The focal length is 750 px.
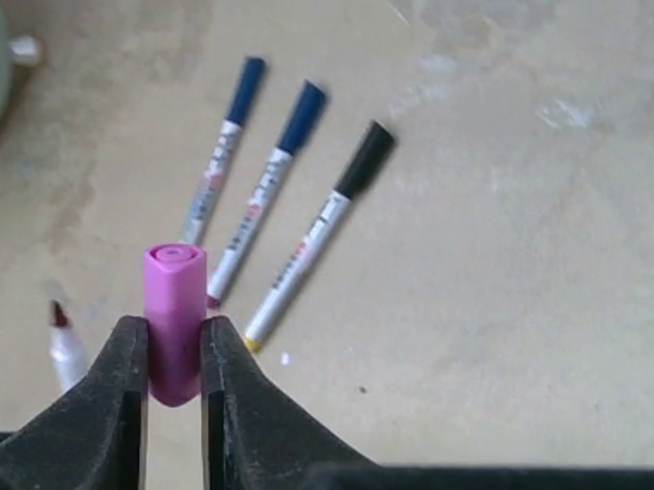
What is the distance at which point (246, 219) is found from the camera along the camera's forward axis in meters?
0.426

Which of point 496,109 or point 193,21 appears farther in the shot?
point 193,21

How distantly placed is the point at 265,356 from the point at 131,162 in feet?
0.571

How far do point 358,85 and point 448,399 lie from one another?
17.6cm

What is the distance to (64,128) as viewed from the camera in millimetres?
534

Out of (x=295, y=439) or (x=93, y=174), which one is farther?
(x=93, y=174)

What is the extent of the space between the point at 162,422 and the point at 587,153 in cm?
26.8

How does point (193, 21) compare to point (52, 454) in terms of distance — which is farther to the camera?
point (193, 21)

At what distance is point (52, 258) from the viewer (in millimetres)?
510

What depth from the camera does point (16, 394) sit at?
50.0 centimetres

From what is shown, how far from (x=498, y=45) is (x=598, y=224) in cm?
10.3

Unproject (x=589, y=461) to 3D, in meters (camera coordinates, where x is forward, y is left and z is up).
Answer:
(0.330, -0.106, -0.090)

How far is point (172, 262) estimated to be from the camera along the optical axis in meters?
0.133

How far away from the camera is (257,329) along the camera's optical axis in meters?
0.406

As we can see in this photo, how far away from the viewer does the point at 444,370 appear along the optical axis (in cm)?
36.4

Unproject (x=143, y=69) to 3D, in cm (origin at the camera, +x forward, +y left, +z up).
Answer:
(50.6, 12.8, 12.2)

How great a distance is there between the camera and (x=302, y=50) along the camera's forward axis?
1.461 feet

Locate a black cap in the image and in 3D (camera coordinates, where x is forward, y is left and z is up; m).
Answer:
(370, 145), at (0.397, -0.021, 0.052)
